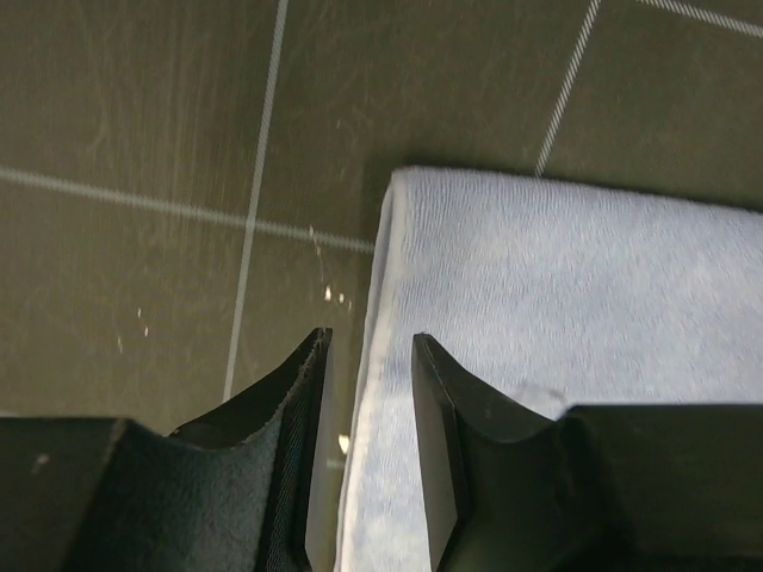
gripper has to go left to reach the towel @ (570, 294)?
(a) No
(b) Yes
(a)
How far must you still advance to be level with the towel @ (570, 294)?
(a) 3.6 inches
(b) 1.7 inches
(b)
